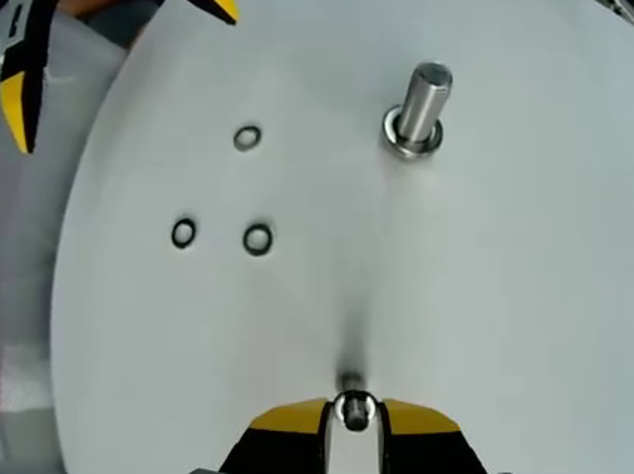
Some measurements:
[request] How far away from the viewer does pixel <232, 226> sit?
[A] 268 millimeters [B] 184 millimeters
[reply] B
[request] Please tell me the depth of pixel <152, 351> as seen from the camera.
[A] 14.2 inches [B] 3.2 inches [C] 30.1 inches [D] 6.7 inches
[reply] D
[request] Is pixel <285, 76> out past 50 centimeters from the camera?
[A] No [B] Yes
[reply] A
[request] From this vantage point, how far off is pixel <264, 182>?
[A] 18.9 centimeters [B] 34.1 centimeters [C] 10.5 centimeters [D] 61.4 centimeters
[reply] A
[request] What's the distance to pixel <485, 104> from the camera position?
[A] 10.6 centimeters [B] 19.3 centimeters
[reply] B
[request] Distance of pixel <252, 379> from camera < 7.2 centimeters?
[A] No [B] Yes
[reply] A
